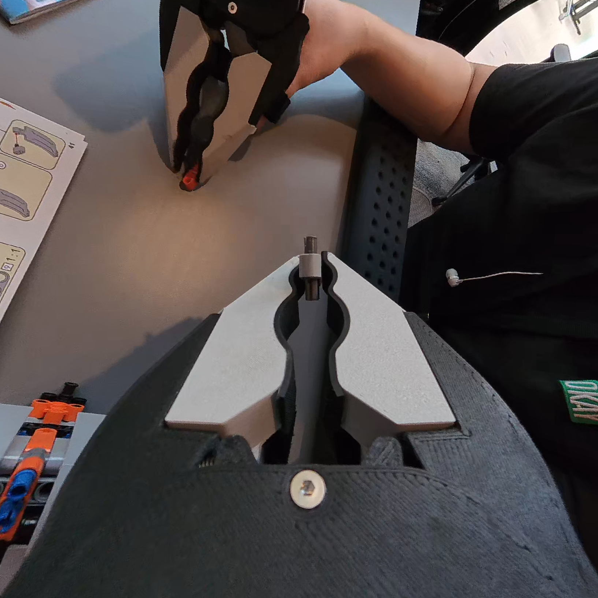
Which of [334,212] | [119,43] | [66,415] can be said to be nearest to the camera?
[66,415]

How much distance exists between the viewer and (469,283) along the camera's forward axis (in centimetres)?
31.1

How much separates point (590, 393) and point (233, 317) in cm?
28.8

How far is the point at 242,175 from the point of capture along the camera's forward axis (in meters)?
0.275

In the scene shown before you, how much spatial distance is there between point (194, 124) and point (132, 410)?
248 millimetres

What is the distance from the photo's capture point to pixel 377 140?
0.347 m

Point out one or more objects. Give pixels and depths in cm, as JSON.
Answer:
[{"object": "black axle pin", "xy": [311, 292], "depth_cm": 11.8}, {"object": "small bushing", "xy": [309, 266], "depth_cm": 11.1}]

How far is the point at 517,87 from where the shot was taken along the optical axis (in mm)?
311

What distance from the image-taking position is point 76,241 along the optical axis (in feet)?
0.687

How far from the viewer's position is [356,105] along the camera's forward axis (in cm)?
36.3

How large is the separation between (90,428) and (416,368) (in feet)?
0.461

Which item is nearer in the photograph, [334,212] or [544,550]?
[544,550]

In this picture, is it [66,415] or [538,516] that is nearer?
[538,516]

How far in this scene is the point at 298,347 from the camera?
0.982 ft

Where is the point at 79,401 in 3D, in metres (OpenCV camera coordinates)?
(-0.140, 0.064, 0.204)

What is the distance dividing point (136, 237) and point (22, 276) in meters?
0.069

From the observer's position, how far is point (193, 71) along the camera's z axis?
0.202 meters

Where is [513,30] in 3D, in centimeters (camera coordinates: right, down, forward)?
(203.9, -255.2, 252.1)
